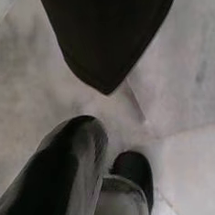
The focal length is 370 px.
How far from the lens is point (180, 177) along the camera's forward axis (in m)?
0.62

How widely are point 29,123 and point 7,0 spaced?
8.69 inches

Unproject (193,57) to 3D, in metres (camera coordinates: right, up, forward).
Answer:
(0.148, 0.087, 0.628)

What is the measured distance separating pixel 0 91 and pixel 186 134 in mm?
336

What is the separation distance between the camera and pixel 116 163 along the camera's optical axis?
2.039 ft

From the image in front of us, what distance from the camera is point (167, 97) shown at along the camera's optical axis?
2.068 feet

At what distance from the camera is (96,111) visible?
0.64 m

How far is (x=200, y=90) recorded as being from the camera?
0.62m

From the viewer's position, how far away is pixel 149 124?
63.2 cm

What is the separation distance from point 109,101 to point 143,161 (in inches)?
4.70

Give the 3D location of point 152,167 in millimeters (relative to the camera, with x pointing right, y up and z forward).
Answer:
(78, -103, 629)

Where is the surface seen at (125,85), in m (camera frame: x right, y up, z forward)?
(0.032, 0.038, 0.639)

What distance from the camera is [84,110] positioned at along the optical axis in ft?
2.11

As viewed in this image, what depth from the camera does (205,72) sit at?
62.5 cm

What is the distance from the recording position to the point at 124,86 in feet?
2.10

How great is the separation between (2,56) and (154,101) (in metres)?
0.28

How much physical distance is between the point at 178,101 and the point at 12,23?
0.33 meters

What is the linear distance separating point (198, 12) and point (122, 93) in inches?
7.54
